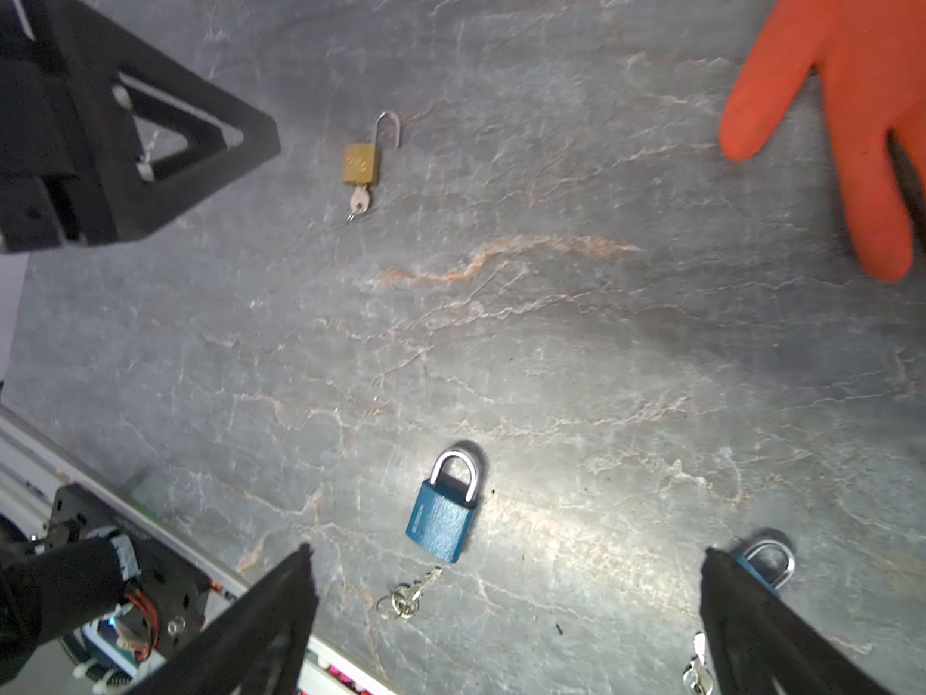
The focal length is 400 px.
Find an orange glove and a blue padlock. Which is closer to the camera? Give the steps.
Orange glove: at (919, 65), depth ≈ 17.3 cm
Blue padlock: at (442, 510), depth ≈ 24.6 cm
Depths: 17.3 < 24.6
Closer to the camera: orange glove
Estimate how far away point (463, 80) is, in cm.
26.5
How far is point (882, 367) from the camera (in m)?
0.19
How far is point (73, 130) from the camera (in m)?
0.12
